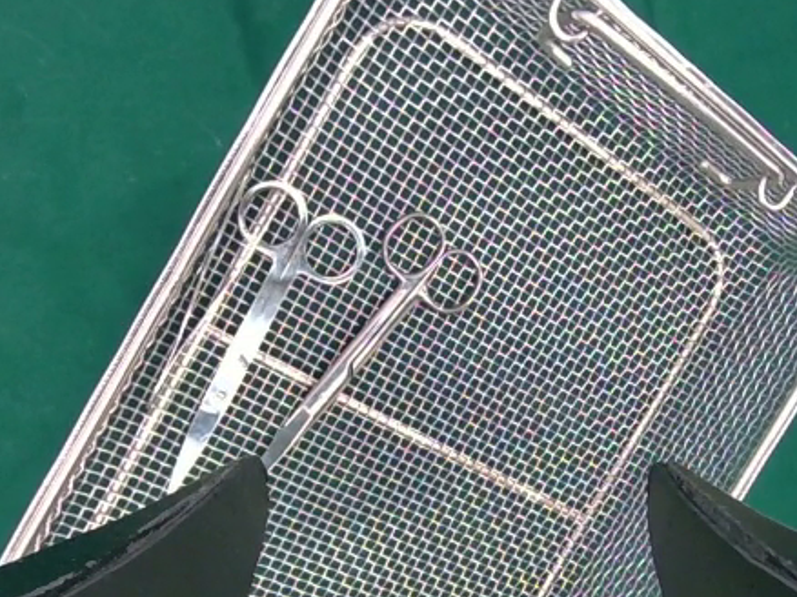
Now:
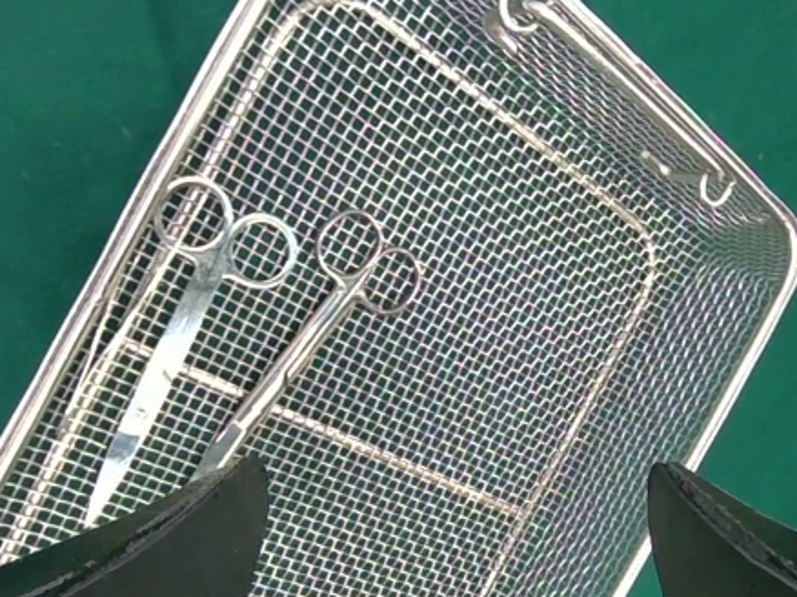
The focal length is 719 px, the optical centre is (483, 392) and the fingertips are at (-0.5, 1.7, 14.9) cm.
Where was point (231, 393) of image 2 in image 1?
[301, 381]
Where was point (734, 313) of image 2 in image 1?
out of view
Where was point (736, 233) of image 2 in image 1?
out of view
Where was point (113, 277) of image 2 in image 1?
[195, 267]
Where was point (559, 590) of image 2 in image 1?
[614, 596]
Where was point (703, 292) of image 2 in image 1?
[772, 301]
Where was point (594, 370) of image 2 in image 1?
[657, 377]
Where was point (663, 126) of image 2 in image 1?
[721, 131]
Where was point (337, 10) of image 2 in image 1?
[408, 30]
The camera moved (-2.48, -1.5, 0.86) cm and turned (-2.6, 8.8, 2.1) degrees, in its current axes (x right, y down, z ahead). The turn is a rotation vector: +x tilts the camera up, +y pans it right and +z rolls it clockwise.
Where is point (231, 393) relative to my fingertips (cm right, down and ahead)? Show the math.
Match in image 1: (301, 381)
Lens distortion: small
Without the rotation = (301, 381) rotated by (2.6, -8.8, -2.1) degrees = (176, 356)
Shift in x = 176 - 231 = -55 px
Pixels from centre = 176 - 483 = -307 px
Depth = (focal length * move right - pixels from centre * move ahead) / shift = (719 * (-2.48) - (-307) * 0.86) / (-55) = (-1783.12 - (-264.02)) / (-55) = -1519.1 / (-55) = 27.6 cm
Right of the camera = (x - centre x) * depth / focal length = (231 - 483) * 27.6 / 719 = -9.7 cm
Down from the camera = (y - centre y) * depth / focal length = (393 - 392) * 27.6 / 719 = 0.0 cm
From the fingertips = (right, down, depth) - fingertips = (-9.7, 0.0, 27.6) - (-0.5, 1.7, 14.9) = (-9.2, -1.7, 12.7) cm
If I closed now, would that point be between the fingertips? no
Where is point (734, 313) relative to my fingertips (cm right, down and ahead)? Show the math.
Match in image 1: out of view, so can't triangulate
Depth: about 34.1 cm
Right of the camera = (x - centre x) * depth / focal length = (734 - 483) * 34.1 / 719 = 11.9 cm
Down from the camera = (y - centre y) * depth / focal length = (313 - 392) * 34.1 / 719 = -3.7 cm
From the fingertips = (right, down, depth) - fingertips = (11.9, -3.7, 34.1) - (-0.5, 1.7, 14.9) = (12.4, -5.4, 19.2) cm
If I closed now, would that point be between the fingertips? no
